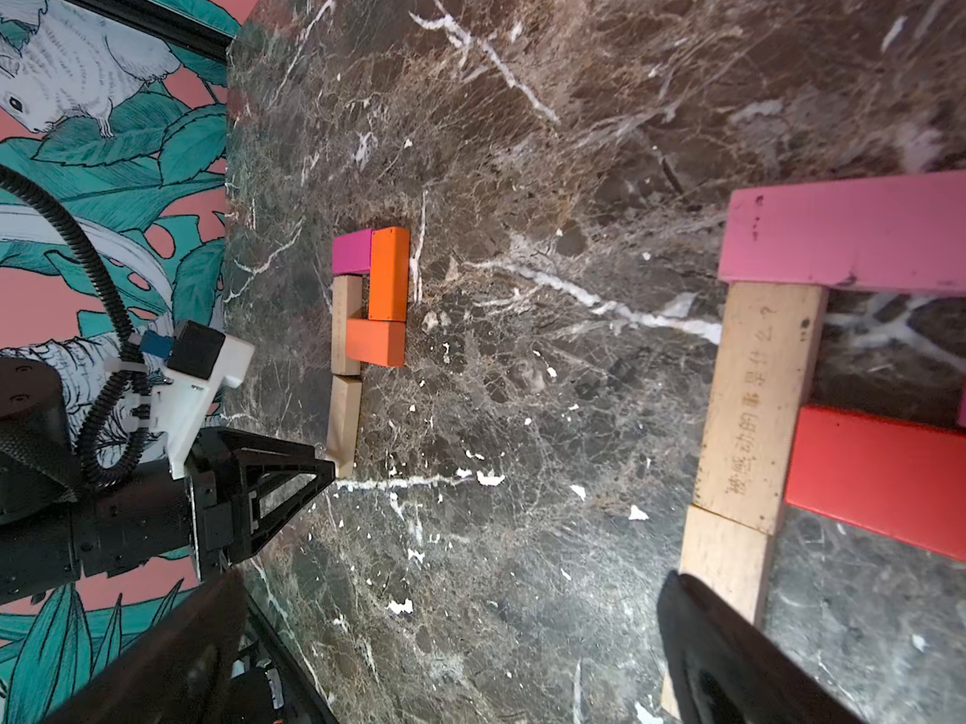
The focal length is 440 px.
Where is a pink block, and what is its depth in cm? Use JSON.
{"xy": [903, 234], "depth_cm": 11.8}
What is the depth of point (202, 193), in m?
0.68
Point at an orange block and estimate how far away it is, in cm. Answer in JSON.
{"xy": [390, 242], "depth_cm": 30.3}
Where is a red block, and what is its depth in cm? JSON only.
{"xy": [856, 455], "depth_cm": 12.4}
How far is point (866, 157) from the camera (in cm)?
13.4
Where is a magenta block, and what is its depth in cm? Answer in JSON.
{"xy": [351, 248], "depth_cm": 34.3}
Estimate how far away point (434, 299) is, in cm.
28.9
